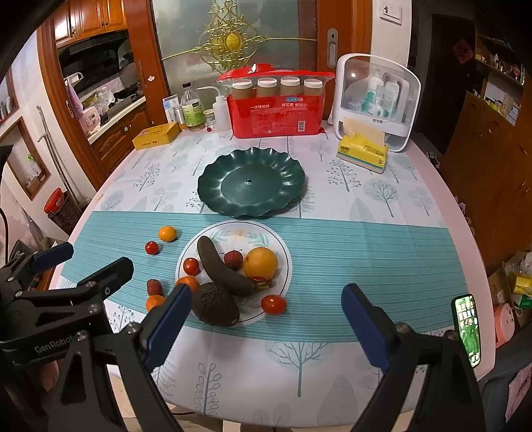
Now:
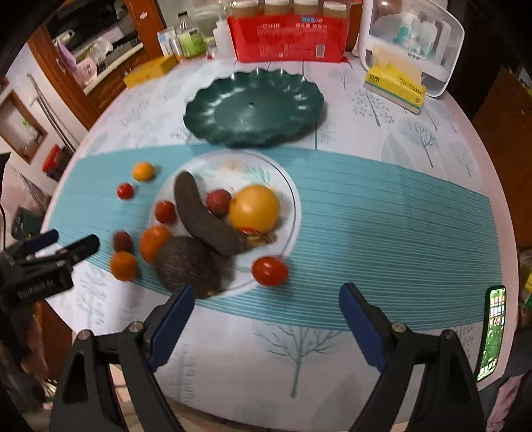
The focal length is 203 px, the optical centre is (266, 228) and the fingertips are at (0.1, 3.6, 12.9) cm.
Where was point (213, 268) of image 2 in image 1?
[234, 306]
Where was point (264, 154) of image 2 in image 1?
[262, 223]
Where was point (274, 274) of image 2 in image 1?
[277, 306]
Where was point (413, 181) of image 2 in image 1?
[375, 232]
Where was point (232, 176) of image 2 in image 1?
[240, 240]
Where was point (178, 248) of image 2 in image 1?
[206, 292]
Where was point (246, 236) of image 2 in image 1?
[256, 282]
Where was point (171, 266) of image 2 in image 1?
[203, 305]
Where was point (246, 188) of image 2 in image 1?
[252, 249]
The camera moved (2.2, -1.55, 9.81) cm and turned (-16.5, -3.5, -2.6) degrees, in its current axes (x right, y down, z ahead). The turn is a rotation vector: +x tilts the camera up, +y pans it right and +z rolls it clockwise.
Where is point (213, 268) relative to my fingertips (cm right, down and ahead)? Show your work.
Same point in image 1: (234, 306)
Lens distortion: small
Without the rotation = (234, 306) rotated by (16.5, 3.5, 2.6) degrees = (246, 243)
Shift in x = 246 - 213 = 33 px
Pixels from centre = 246 - 266 = -20 px
Depth = (focal length * move right - pixels from centre * move ahead) / shift = (203 * 2.2 - (-20) * 9.81) / 33 = (446.6 - (-196.2)) / 33 = 642.8 / 33 = 19.5 cm
Right of the camera ≈ -5.3 cm
Down from the camera ≈ 4.0 cm
From the fingertips = (right, down, depth) - fingertips = (-5.3, 4.0, 19.5) - (0.1, 3.6, 12.9) = (-5.4, 0.4, 6.6) cm
Would the fingertips close on that exact spot? no
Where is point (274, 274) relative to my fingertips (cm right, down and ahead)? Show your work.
Same point in image 1: (277, 306)
Lens distortion: too large to triangulate
Depth ≈ 18.8 cm
Right of the camera = (x - centre x) * depth / focal length = (274 - 266) * 18.8 / 203 = 0.7 cm
Down from the camera = (y - centre y) * depth / focal length = (274 - 228) * 18.8 / 203 = 4.3 cm
From the fingertips = (right, down, depth) - fingertips = (0.7, 4.3, 18.8) - (0.1, 3.6, 12.9) = (0.6, 0.7, 5.9) cm
Would the fingertips close on that exact spot? no
